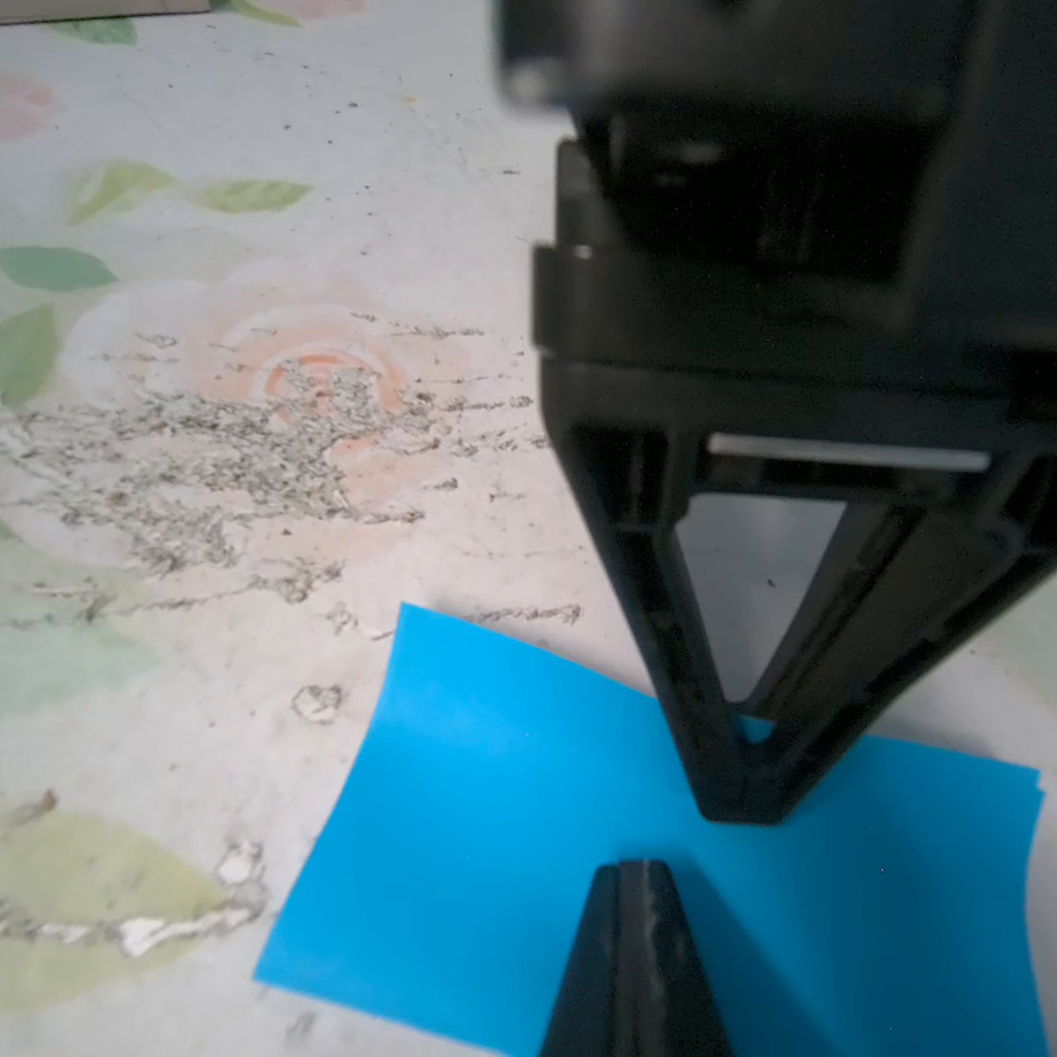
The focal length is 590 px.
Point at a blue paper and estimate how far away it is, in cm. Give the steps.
Pixel: (517, 779)
Edges: (339, 798), (1033, 981)
Apparent size = sqrt((1033 - 339)**2 + (981 - 798)**2) = 718 px
Actual size ~ 12.4 cm
Distance from the camera = focal length * actual size / apparent size = 590 * 12.4 / 718 = 10.2 cm
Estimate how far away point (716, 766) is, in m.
0.096
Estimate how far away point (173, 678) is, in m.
0.105
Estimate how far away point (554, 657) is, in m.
0.118
